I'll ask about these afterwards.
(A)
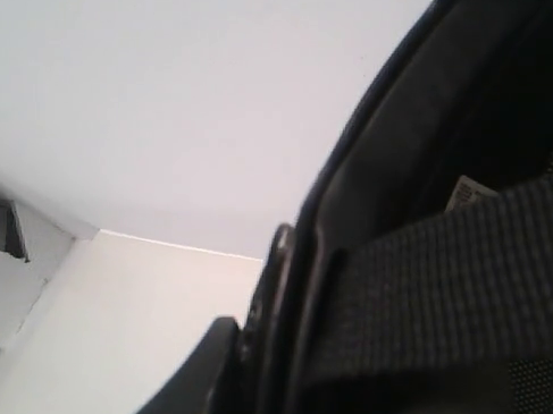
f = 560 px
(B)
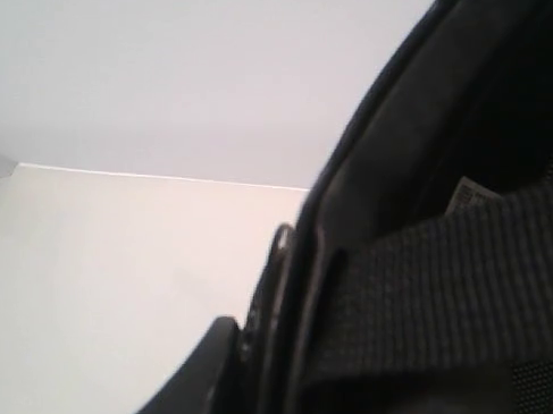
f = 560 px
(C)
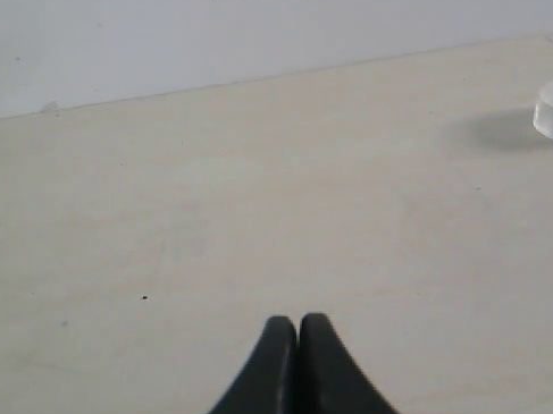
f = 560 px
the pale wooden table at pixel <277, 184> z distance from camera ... 488 mm
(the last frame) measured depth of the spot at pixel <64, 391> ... 341 mm
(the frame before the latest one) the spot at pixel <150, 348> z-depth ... 1002 mm
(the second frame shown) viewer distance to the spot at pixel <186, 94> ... 828 mm
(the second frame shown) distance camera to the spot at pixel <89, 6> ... 715 mm
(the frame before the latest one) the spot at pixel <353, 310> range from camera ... 79 mm
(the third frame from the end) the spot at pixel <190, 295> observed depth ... 1249 mm
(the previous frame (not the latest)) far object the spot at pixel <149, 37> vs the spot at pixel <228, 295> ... The spot at pixel <228, 295>
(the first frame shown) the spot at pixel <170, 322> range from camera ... 1247 mm
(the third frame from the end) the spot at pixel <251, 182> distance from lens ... 848 mm
